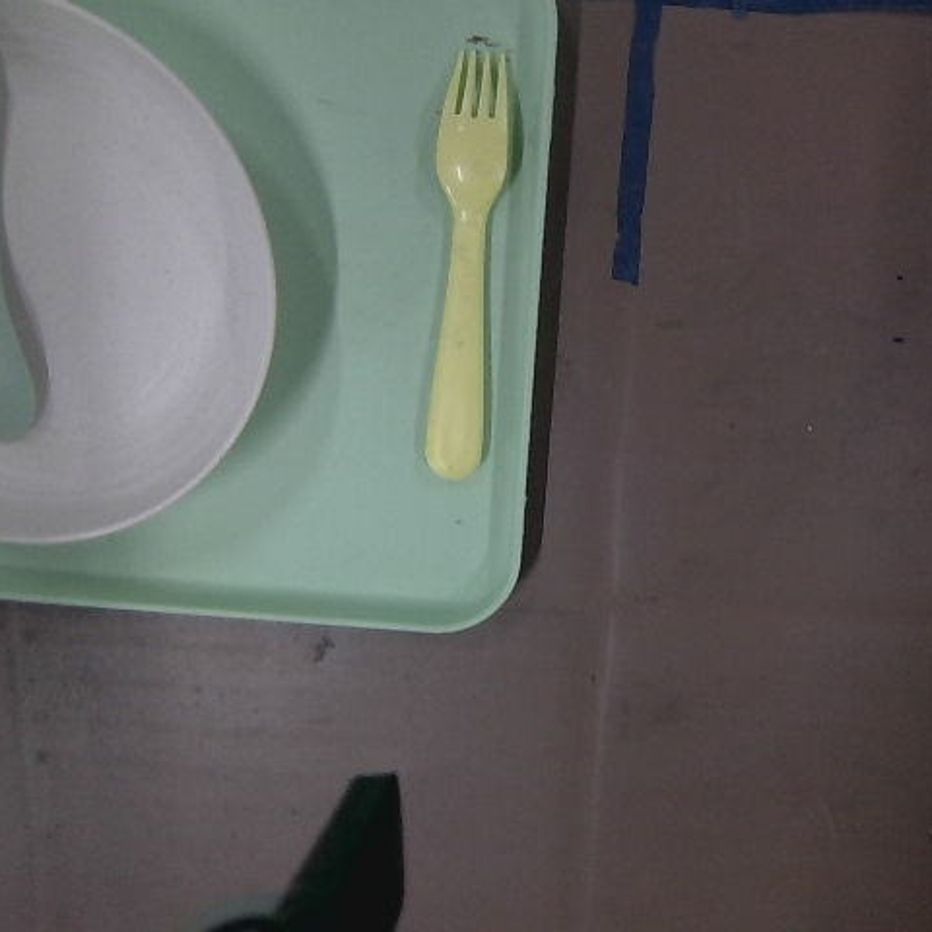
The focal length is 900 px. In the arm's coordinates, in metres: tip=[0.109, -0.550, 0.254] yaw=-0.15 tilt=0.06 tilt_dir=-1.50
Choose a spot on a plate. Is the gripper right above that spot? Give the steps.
Plate: at (140, 253)
Where the gripper would land: (628, 518)
Offset right in the image ≈ -0.190 m
Offset up in the image ≈ 0.115 m
Image right, in the arm's axes = (cos(yaw), sin(yaw)) = (cos(-0.15), sin(-0.15)) = (0.989, -0.149)
Image up, in the arm's axes = (-sin(yaw), cos(yaw)) = (0.149, 0.989)
Move = offset right × image right + offset up × image up = -0.190 × (0.989, -0.149) + 0.115 × (0.149, 0.989) = (-0.171, 0.142) m
New position = tip + move = (0.109, -0.550) + (-0.171, 0.142) = (-0.062, -0.408) m
Length of the move = √((-0.171)² + 0.142²) = 0.222 m
Lined up (within 0.02 m)? 0.222 ≥ 0.02, so no
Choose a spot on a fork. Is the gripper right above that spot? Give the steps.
Fork: at (472, 144)
Where the gripper would land: (628, 518)
Offset right in the image ≈ -0.055 m
Offset up in the image ≈ 0.150 m
Image right, in the arm's axes = (cos(yaw), sin(yaw)) = (cos(-0.15), sin(-0.15)) = (0.989, -0.149)
Image up, in the arm's axes = (-sin(yaw), cos(yaw)) = (0.149, 0.989)
Move = offset right × image right + offset up × image up = -0.055 × (0.989, -0.149) + 0.150 × (0.149, 0.989) = (-0.032, 0.157) m
New position = tip + move = (0.109, -0.550) + (-0.032, 0.157) = (0.077, -0.393) m
Length of the move = √((-0.032)² + 0.157²) = 0.160 m
Lined up (within 0.02 m)? 0.160 ≥ 0.02, so no
